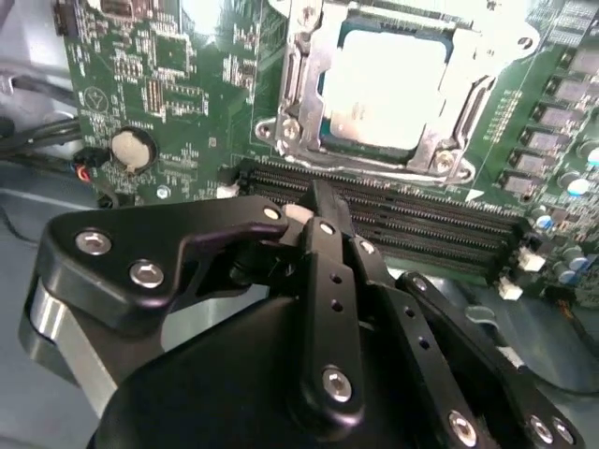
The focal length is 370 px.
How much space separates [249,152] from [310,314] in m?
0.123

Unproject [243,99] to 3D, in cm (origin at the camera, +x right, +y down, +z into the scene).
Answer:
(-2.5, -5.6, 16.9)

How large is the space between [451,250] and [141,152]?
16.7cm

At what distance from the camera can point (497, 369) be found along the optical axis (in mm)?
91

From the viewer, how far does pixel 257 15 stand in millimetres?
149

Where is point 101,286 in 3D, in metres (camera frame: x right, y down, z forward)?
(-0.034, 0.011, 0.064)

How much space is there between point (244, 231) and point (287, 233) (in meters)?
0.020

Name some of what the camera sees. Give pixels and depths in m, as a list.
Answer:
- round coin battery (131, 148): 0.186 m
- cpu (384, 89): 0.149 m

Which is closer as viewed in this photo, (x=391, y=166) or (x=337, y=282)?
(x=337, y=282)

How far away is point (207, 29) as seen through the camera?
155mm

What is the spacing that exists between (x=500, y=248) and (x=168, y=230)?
16.7 cm

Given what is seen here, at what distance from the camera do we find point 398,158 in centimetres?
16.8

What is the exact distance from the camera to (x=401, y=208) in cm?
18.6

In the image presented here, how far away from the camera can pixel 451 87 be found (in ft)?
0.478

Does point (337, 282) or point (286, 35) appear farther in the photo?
point (286, 35)

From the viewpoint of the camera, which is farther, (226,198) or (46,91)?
(46,91)

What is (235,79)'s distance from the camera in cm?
16.5

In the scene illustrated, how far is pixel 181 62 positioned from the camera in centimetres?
16.4
